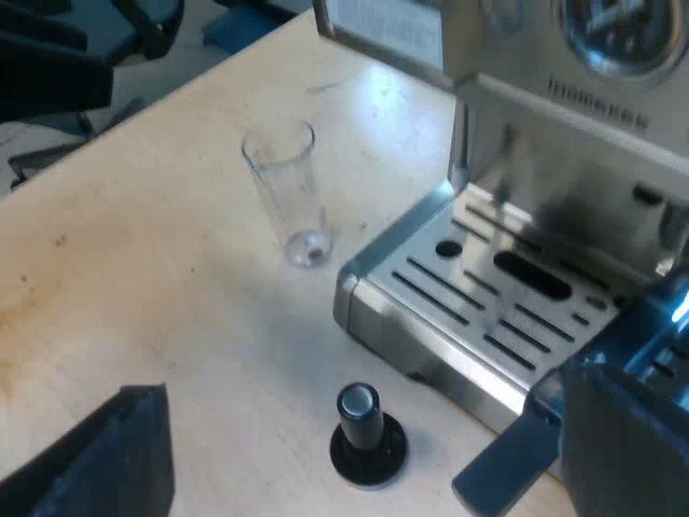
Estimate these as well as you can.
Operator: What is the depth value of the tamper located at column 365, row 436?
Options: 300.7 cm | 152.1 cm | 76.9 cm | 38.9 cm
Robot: 38.9 cm
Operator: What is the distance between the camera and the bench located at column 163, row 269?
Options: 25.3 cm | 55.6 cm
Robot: 55.6 cm
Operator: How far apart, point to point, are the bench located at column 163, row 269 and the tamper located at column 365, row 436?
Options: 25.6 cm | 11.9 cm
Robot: 25.6 cm
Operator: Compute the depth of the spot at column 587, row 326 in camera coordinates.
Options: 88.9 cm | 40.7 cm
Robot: 40.7 cm
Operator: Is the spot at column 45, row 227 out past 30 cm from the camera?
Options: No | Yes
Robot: Yes
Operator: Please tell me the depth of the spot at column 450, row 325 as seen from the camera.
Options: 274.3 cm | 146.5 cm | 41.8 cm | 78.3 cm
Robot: 41.8 cm
